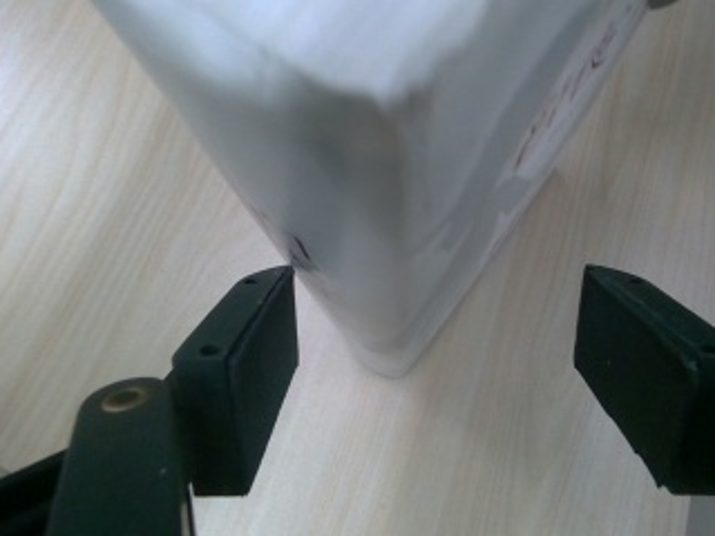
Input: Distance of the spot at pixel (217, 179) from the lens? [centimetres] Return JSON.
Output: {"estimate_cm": 27.4}
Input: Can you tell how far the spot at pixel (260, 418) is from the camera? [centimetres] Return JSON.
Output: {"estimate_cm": 8.1}
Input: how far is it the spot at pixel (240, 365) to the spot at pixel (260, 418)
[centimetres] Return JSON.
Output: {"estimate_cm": 1.3}
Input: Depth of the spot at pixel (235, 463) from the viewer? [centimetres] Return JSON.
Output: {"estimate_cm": 7.4}
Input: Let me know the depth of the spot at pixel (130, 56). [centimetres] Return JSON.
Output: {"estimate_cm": 30.1}
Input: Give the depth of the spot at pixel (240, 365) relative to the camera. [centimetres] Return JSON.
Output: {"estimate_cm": 7.3}
